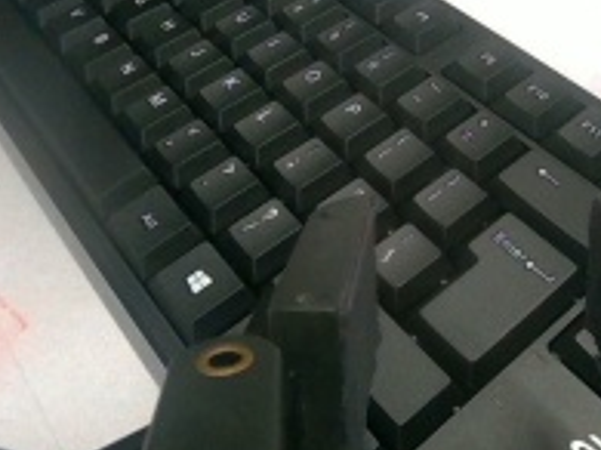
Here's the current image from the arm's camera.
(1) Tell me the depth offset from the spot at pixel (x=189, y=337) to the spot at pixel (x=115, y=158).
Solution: Measured from the camera, the spot at pixel (x=115, y=158) sits behind the spot at pixel (x=189, y=337) by 35 millimetres.
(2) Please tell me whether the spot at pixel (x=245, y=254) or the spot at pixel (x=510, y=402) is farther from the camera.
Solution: Ranking the spot at pixel (x=245, y=254) and the spot at pixel (x=510, y=402) by depth, the farther comes out as the spot at pixel (x=245, y=254).
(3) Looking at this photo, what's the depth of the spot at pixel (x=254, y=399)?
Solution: The range from the camera to the spot at pixel (x=254, y=399) is 67 millimetres.
